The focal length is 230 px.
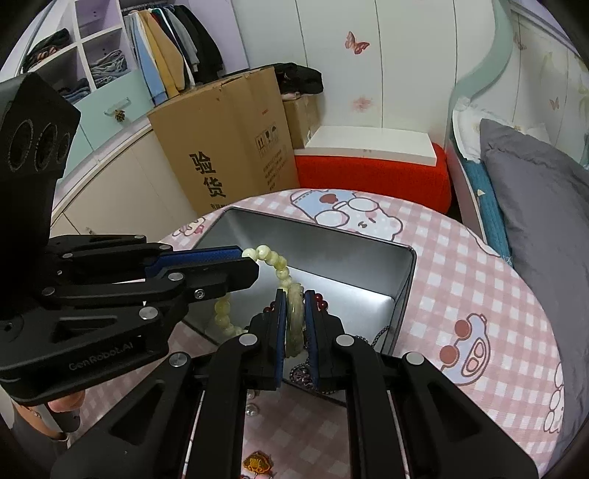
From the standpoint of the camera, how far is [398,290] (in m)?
0.15

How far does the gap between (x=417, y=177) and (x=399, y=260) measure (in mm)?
923

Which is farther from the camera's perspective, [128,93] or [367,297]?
[128,93]

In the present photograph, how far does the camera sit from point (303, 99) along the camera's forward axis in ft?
3.03

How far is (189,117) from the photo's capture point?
2.040 ft

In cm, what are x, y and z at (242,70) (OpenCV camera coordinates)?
(-29.1, -95.3, 100.9)

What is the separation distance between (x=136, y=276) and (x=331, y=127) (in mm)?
1277

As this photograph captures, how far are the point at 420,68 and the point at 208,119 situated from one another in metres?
1.00

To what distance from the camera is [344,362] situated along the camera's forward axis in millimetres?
71

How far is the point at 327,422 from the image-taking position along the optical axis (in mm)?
116

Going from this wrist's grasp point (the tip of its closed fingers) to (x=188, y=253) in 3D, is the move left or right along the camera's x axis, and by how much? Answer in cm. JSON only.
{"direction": "left", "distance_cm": 5.9}

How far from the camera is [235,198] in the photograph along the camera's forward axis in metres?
0.87

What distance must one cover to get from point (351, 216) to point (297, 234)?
0.304 feet

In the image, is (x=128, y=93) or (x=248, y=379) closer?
(x=248, y=379)

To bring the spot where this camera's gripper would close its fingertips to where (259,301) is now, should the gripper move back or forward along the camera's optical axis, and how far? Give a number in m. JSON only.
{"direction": "forward", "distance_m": 0.060}

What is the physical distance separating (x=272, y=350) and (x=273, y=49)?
1.35 metres

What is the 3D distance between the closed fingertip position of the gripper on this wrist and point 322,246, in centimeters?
4.7

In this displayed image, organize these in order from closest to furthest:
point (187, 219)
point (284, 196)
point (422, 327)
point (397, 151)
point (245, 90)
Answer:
point (422, 327) → point (284, 196) → point (245, 90) → point (397, 151) → point (187, 219)

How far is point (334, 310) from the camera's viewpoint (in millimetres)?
172

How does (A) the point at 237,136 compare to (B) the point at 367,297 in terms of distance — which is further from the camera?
(A) the point at 237,136

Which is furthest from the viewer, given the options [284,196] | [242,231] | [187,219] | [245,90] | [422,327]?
[187,219]

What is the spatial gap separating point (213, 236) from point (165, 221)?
3.013 feet

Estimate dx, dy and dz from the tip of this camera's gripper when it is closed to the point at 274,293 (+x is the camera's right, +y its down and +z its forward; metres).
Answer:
(-0.018, 0.010, 0.061)

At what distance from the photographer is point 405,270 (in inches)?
5.12

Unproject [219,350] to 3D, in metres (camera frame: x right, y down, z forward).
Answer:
(-0.026, 0.038, 0.069)

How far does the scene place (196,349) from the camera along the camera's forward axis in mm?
167

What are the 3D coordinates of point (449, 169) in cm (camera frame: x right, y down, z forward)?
(77.8, -35.1, 90.7)
